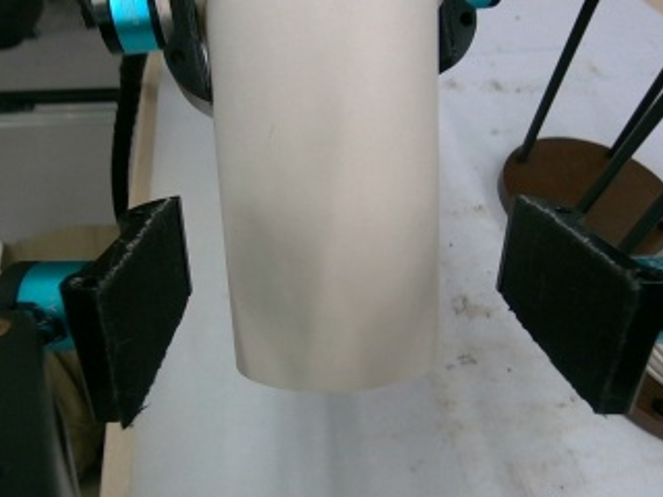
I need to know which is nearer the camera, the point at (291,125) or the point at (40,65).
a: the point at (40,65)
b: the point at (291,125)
b
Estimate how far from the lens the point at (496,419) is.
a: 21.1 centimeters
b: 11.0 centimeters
a
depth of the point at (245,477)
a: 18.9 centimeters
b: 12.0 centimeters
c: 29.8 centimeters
a
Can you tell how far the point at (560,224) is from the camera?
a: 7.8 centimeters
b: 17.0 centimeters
a
